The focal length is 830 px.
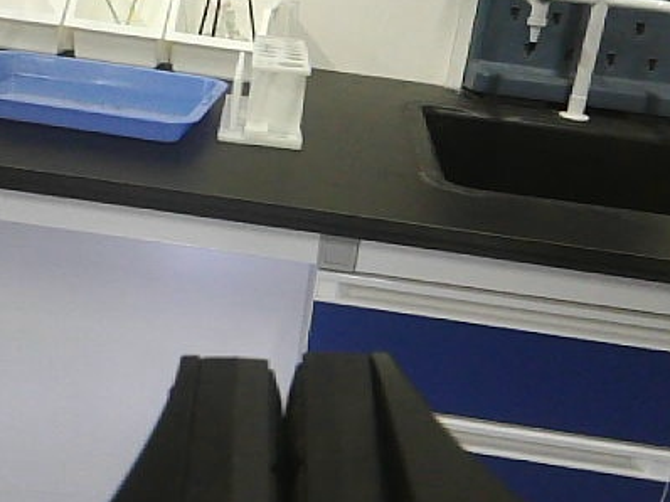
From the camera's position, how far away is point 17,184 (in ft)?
2.571

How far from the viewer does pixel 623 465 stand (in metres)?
0.916

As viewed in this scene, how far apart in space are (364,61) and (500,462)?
2.656 feet

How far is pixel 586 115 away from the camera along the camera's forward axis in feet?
4.477

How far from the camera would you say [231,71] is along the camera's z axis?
1.274 metres

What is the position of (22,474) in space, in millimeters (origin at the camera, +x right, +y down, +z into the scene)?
(-515, 367, 1368)

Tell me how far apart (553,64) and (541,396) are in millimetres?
749

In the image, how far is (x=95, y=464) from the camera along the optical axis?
135.9cm

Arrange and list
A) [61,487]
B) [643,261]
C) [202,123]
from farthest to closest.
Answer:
[61,487], [202,123], [643,261]

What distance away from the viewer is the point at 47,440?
134.4 centimetres

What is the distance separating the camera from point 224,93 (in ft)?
3.868

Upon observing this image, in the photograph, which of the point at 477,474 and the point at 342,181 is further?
the point at 342,181

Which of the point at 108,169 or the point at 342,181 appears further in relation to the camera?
the point at 342,181

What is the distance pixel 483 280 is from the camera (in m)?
0.824

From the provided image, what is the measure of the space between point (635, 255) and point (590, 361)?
0.129 m

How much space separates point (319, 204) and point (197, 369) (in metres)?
0.697

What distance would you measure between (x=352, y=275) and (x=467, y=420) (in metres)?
0.201

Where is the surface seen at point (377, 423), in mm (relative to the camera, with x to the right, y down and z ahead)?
(5, 21, 101)

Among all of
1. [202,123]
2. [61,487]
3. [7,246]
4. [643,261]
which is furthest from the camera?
[61,487]

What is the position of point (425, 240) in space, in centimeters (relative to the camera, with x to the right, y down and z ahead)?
(8.5, -1.1, 79.7)

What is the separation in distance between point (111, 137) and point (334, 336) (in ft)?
1.085

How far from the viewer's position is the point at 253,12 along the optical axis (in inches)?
53.35

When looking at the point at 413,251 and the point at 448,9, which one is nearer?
the point at 413,251
